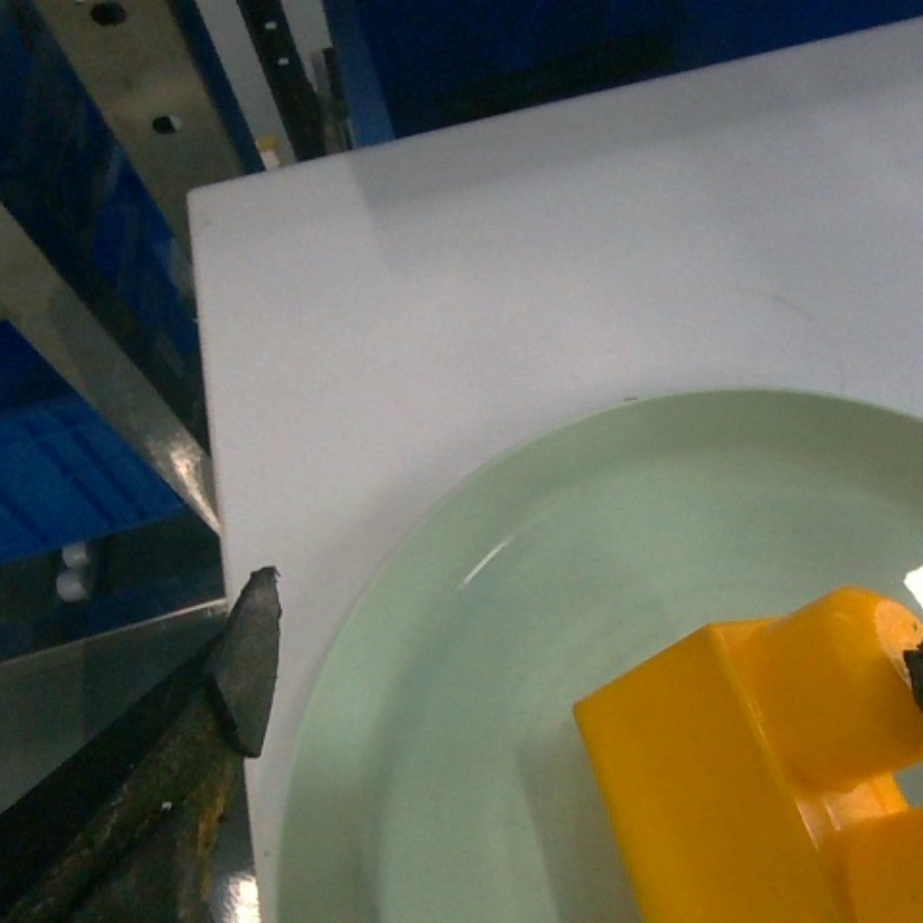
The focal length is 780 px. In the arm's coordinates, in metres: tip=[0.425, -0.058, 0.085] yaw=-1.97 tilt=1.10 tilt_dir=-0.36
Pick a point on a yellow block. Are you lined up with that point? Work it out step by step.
Yellow block: pixel (773, 781)
Where the gripper would land if lowered straight down: (590, 741)
Offset right in the image ≈ 0.025 m
Offset up in the image ≈ -0.013 m
Image right, in the arm's axes = (cos(yaw), sin(yaw)) = (cos(-1.97), sin(-1.97)) = (-0.389, -0.921)
Image up, in the arm's axes = (-sin(yaw), cos(yaw)) = (0.921, -0.389)
Move = offset right × image right + offset up × image up = 0.025 × (-0.389, -0.921) + (-0.013) × (0.921, -0.389) = (-0.022, -0.018) m
New position = tip + move = (0.425, -0.058) + (-0.022, -0.018) = (0.403, -0.076) m
Distance to move = √((-0.022)² + (-0.018)²) = 0.028 m
Lined up (within 0.02 m)? 0.028 ≥ 0.02, so no
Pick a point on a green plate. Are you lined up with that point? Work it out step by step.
Green plate: pixel (462, 768)
Where the gripper would land if lowered straight down: (590, 741)
Offset right in the image ≈ -0.027 m
Offset up in the image ≈ -0.001 m
Image right, in the arm's axes = (cos(yaw), sin(yaw)) = (cos(-1.97), sin(-1.97)) = (-0.389, -0.921)
Image up, in the arm's axes = (-sin(yaw), cos(yaw)) = (0.921, -0.389)
Move = offset right × image right + offset up × image up = -0.027 × (-0.389, -0.921) + (-0.001) × (0.921, -0.389) = (0.010, 0.025) m
New position = tip + move = (0.425, -0.058) + (0.010, 0.025) = (0.435, -0.033) m
Distance to move = √(0.010² + 0.025²) = 0.027 m
Lined up (within 0.02 m)? 0.027 ≥ 0.02, so no
